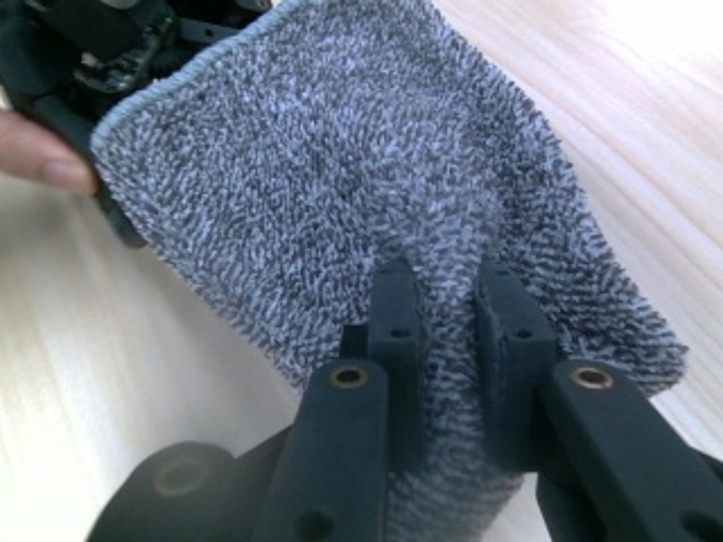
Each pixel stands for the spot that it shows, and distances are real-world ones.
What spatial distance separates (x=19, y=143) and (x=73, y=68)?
0.103 ft

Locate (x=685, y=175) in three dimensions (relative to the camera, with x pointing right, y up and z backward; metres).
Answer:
(0.146, 0.043, -0.210)

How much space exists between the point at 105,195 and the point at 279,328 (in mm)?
112

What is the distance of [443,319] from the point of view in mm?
95

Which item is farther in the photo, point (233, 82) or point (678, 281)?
point (678, 281)

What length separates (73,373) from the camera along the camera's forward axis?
0.221m

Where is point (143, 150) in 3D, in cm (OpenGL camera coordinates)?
(-4.9, 2.8, -11.5)

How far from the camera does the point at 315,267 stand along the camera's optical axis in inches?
3.96

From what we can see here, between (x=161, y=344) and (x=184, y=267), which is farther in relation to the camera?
(x=161, y=344)

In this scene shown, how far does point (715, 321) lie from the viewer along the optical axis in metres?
0.181

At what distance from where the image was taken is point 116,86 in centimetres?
17.2

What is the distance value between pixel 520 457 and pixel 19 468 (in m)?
0.214

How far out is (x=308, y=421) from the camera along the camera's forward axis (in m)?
0.061

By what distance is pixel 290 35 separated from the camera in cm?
12.6

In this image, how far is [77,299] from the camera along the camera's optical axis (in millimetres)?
238

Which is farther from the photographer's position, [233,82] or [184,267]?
[233,82]

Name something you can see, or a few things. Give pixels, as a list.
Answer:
- grey cloth (371, 170)

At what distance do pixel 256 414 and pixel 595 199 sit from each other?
0.564 feet
